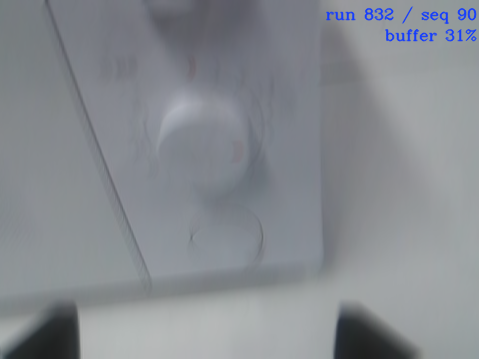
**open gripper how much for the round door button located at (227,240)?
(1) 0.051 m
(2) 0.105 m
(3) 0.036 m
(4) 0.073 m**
3

